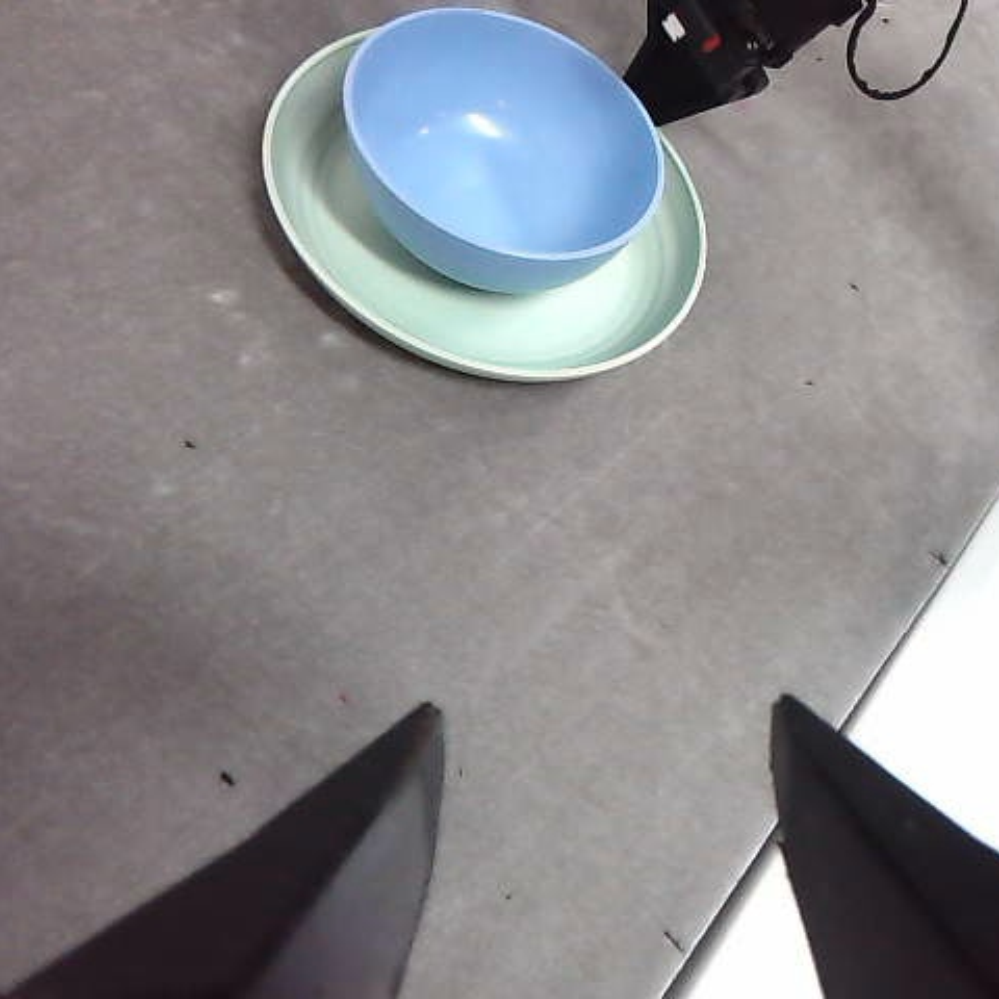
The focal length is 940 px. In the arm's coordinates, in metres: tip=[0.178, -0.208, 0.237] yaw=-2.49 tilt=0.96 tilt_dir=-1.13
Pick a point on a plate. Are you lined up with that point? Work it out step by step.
Plate: pixel (556, 336)
Where the gripper would land if it went straight down: (415, 952)
Offset right in the picture ~ 0.033 m
Offset up in the picture ~ 0.251 m
Picture right, in the arm's axes = (cos(yaw), sin(yaw)) = (cos(-2.49), sin(-2.49)) = (-0.795, -0.606)
Picture up, in the arm's axes = (-sin(yaw), cos(yaw)) = (0.606, -0.795)
Move = offset right * picture right + offset up * picture up = 0.033 * (-0.795, -0.606) + 0.251 * (0.606, -0.795) = (0.126, -0.220) m
New position = tip + move = (0.178, -0.208) + (0.126, -0.220) = (0.304, -0.428) m
Distance to move = sqrt(0.126**2 + (-0.220)**2) = 0.254 m
Lined up (within 0.02 m)? 0.254 >= 0.02, so no
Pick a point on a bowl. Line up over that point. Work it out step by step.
Bowl: pixel (502, 136)
Where the gripper would land if it went straight down: (415, 952)
Offset right in the picture ~ -0.002 m
Offset up in the picture ~ 0.352 m
Picture right, in the arm's axes = (cos(yaw), sin(yaw)) = (cos(-2.49), sin(-2.49)) = (-0.795, -0.606)
Picture up, in the arm's axes = (-sin(yaw), cos(yaw)) = (0.606, -0.795)
Move = offset right * picture right + offset up * picture up = -0.002 * (-0.795, -0.606) + 0.352 * (0.606, -0.795) = (0.215, -0.279) m
New position = tip + move = (0.178, -0.208) + (0.215, -0.279) = (0.393, -0.487) m
Distance to move = sqrt(0.215**2 + (-0.279)**2) = 0.352 m
Already lined up (within 0.02 m)? 0.352 >= 0.02, so no
